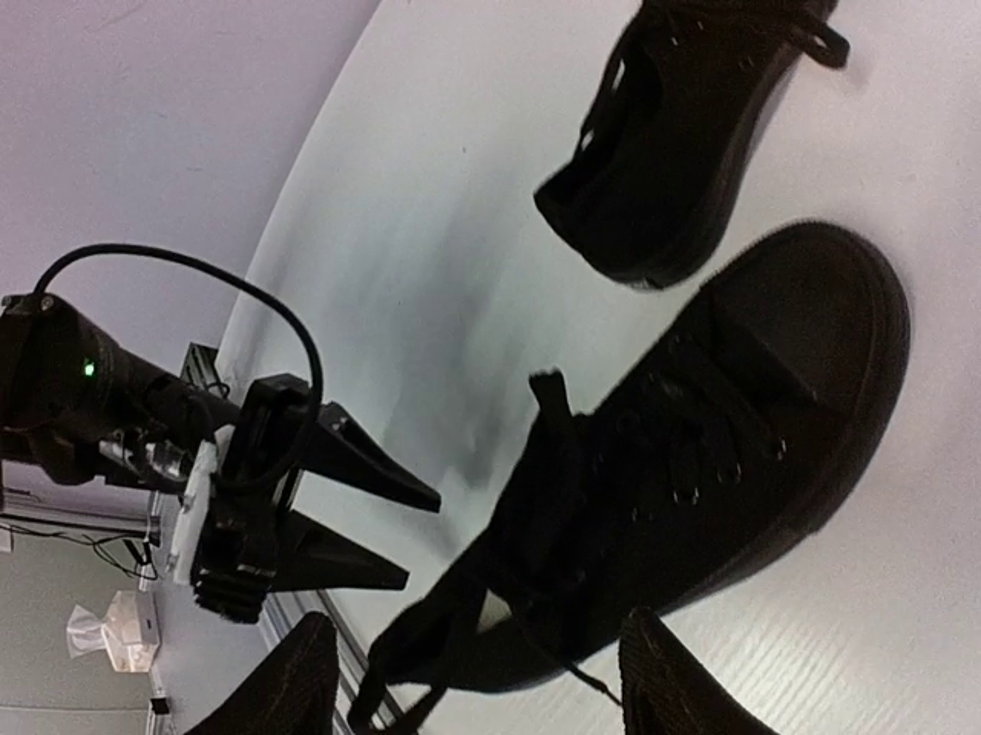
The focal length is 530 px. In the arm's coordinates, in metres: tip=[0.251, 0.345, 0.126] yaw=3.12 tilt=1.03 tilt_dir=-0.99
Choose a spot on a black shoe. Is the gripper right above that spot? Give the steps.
Black shoe: pixel (641, 202)
Going straight down, the gripper lands at: (676, 585)
Error right in the image ≈ 0.009 m (as if seen from straight overhead; perspective puts the point's pixel left of the landing spot)
Error up in the image ≈ 0.134 m
Image right, in the arm's axes = (cos(yaw), sin(yaw)) = (cos(3.12), sin(3.12)) = (-1.000, 0.022)
Image up, in the arm's axes = (-sin(yaw), cos(yaw)) = (-0.022, -1.000)
Move = error right × image right + error up × image up = 0.009 × (-1.000, 0.022) + 0.134 × (-0.022, -1.000) = (-0.012, -0.134) m
New position = tip + move = (0.251, 0.345) + (-0.012, -0.134) = (0.239, 0.211) m
Length of the move = √((-0.012)² + (-0.134)²) = 0.135 m
Lined up (within 0.02 m)? 0.135 ≥ 0.02, so no
